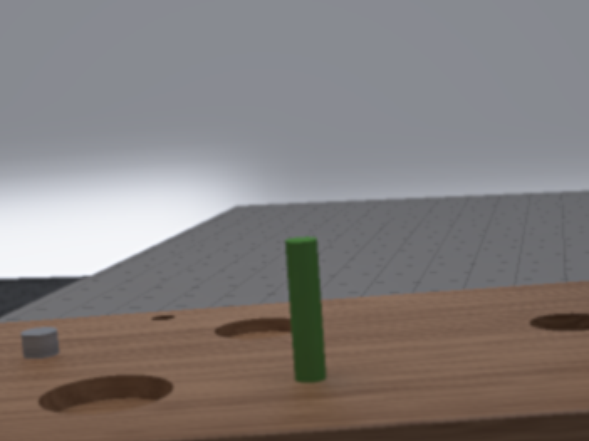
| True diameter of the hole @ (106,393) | 3.0 cm |
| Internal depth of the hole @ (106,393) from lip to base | 0.6 cm |
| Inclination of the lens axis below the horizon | 8 degrees |
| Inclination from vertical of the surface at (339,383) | 90 degrees |
